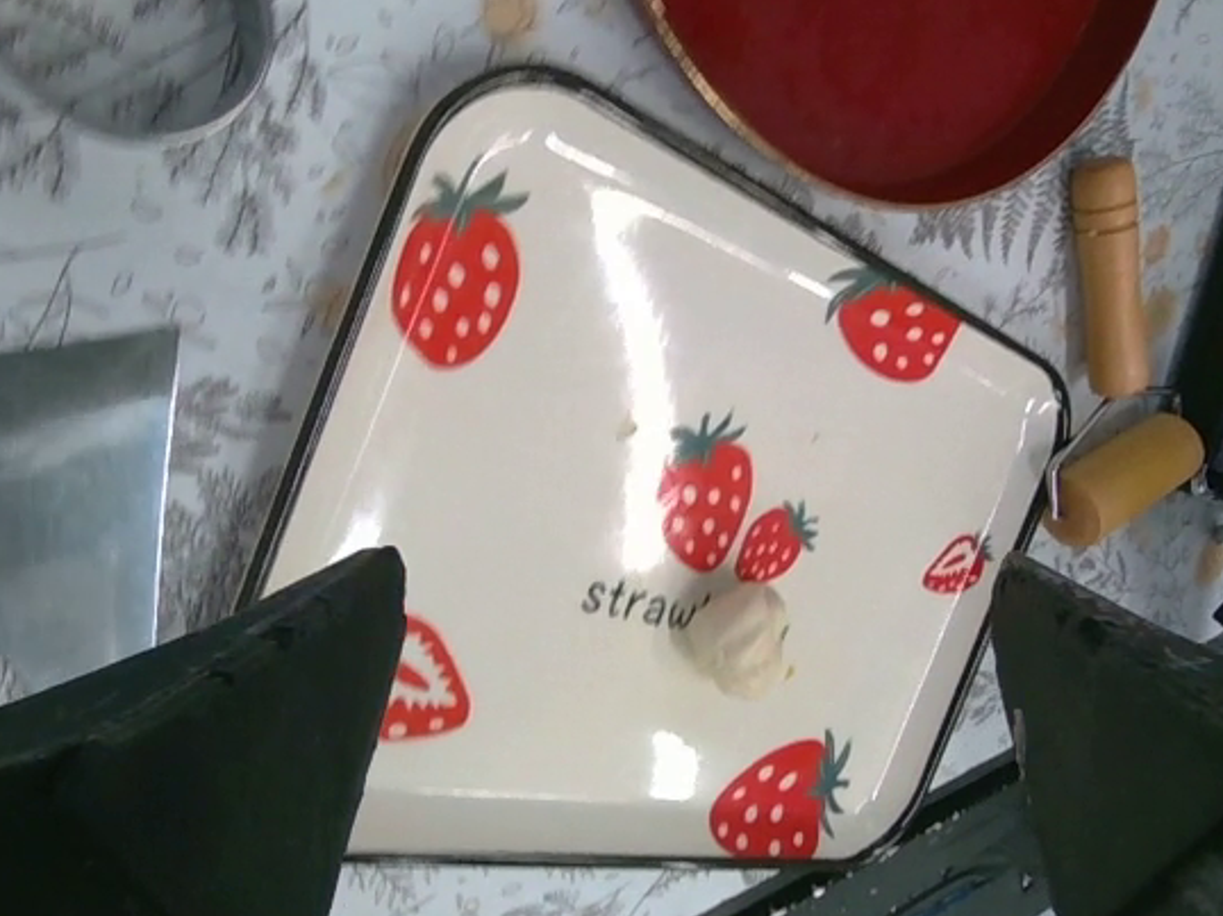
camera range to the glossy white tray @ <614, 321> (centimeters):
34
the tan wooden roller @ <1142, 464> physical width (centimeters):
4
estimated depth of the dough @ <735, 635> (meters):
0.38
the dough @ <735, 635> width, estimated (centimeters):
4
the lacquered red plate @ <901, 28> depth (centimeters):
38
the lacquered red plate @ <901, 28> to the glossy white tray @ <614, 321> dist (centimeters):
17
